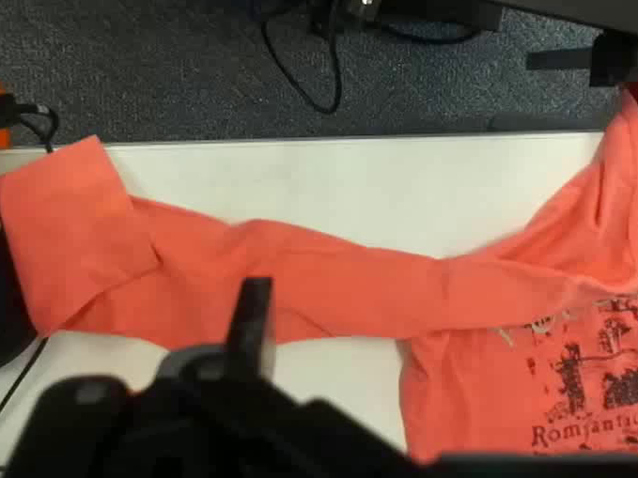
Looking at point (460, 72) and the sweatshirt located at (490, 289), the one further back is point (460, 72).
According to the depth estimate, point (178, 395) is 11 centimeters from the camera.
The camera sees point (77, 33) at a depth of 121 centimeters.
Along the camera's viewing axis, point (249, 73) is 127 centimeters out.
